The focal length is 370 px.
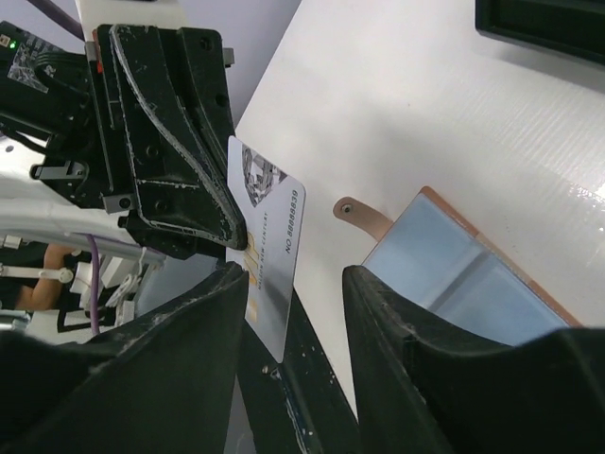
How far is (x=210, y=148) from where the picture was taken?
6.60 inches

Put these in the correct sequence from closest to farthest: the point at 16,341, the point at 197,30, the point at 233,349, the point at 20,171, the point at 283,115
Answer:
the point at 16,341
the point at 233,349
the point at 197,30
the point at 20,171
the point at 283,115

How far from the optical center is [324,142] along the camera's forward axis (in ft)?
1.344

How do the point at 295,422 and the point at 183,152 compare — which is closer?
the point at 183,152

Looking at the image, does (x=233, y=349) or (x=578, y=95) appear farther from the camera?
(x=578, y=95)

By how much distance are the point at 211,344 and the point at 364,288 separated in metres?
0.046

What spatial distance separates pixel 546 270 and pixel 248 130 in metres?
0.491

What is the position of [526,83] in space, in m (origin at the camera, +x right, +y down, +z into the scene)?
(0.146, -0.092, 0.237)

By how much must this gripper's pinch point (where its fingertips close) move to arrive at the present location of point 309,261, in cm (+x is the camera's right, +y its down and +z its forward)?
(1.0, 1.9, 22.8)

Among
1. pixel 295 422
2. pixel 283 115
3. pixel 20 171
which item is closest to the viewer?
pixel 20 171

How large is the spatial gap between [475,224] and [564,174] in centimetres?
5.7

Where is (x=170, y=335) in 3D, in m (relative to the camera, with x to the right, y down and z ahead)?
(-0.026, 0.022, 0.073)

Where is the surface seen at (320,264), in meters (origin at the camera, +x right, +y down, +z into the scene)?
(0.019, 0.039, 0.362)

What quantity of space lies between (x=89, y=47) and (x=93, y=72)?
0.037ft

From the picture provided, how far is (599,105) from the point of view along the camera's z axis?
201mm

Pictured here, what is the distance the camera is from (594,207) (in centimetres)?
19.1

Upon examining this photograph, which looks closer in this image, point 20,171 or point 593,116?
point 593,116

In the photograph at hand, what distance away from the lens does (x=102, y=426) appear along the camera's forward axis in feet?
0.159

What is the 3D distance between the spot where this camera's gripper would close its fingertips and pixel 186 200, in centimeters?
6.7

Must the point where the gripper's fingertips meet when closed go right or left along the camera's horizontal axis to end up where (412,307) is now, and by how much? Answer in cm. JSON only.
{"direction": "right", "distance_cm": 3.1}

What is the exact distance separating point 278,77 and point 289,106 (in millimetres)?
85

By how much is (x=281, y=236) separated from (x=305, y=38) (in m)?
0.465

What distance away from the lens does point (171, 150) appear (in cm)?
18.0

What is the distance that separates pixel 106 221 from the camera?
385 mm

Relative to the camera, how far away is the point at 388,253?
0.279m

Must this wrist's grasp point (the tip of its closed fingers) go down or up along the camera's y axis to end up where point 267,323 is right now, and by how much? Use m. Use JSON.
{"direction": "down", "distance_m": 0.023}

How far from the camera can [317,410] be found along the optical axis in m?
0.316
